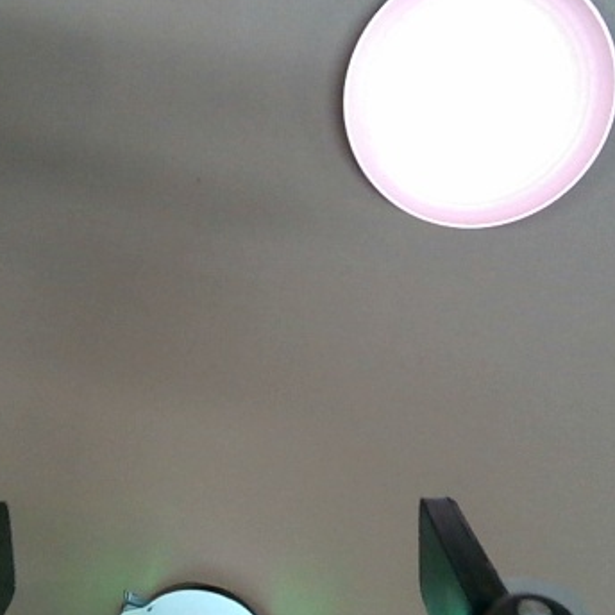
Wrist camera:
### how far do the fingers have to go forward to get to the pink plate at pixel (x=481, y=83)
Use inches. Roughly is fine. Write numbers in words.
Fourteen inches.

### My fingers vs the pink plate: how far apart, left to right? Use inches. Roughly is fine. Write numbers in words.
Right seven inches.

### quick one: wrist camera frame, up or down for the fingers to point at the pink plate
Up.

